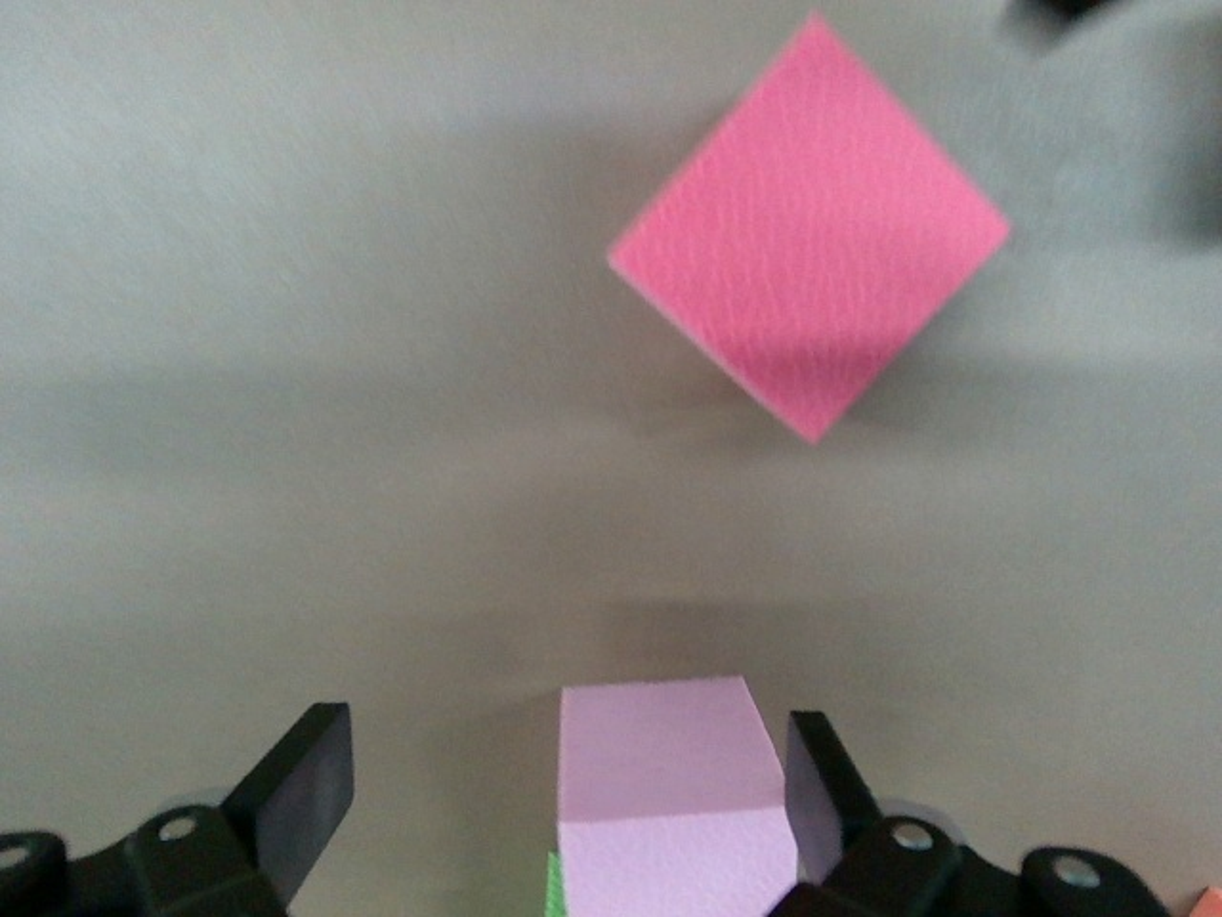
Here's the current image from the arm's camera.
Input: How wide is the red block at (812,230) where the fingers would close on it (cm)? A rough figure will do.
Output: 6
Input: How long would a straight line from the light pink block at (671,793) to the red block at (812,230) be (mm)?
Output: 134
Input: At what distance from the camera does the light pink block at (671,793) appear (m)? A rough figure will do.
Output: 0.18
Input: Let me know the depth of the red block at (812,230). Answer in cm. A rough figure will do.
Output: 15
